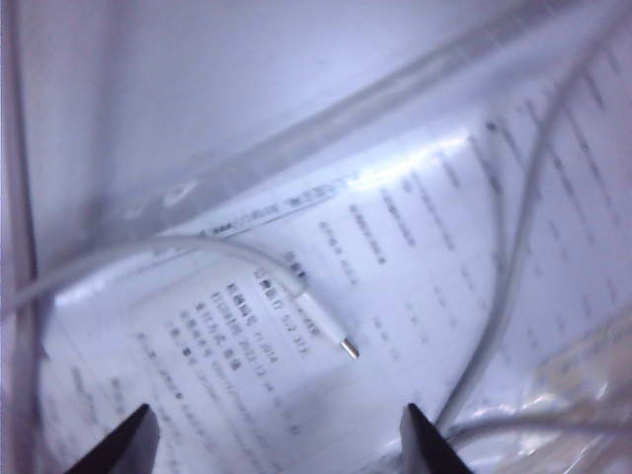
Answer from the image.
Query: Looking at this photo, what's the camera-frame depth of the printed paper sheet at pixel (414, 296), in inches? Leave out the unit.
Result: 5.6
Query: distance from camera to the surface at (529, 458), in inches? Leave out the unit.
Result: 6.3
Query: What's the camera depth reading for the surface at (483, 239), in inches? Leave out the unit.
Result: 5.7
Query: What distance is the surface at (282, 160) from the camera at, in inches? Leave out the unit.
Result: 5.3
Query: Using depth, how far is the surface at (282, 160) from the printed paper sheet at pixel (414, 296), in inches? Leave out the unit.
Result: 2.3
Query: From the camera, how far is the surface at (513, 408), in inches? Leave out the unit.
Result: 6.1
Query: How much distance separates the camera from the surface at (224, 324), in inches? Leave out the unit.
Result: 5.4
